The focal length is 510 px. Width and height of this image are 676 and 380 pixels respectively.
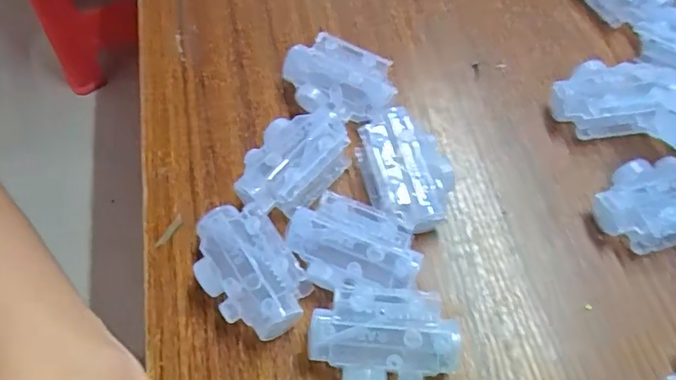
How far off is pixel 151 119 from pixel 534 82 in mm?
248

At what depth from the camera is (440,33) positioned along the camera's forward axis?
35.0cm

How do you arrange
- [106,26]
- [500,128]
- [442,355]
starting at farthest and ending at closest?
[106,26], [500,128], [442,355]

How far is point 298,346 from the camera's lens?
10.18 inches

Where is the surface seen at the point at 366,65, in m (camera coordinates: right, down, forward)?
(0.017, -0.074, 0.305)

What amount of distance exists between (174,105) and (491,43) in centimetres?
21.4

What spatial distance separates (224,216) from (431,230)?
0.113 meters

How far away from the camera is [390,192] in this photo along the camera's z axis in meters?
0.268

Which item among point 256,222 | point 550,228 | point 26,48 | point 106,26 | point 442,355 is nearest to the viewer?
point 442,355

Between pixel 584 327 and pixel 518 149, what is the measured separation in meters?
0.108

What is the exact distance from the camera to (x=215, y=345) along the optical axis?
0.853 feet

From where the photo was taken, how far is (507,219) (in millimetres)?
290

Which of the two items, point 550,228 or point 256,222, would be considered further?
point 550,228

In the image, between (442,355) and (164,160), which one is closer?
(442,355)

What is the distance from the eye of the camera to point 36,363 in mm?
190

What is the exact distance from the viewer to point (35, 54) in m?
1.286

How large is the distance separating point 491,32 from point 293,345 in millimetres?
244

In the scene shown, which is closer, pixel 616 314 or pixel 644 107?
pixel 616 314

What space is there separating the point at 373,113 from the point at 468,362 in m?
0.144

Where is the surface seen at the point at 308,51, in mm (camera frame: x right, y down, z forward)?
(-18, -85, 314)

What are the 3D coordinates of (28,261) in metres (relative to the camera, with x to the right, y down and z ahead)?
(-0.140, 0.032, 0.231)

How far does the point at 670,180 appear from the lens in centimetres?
26.8

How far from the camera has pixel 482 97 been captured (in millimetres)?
323
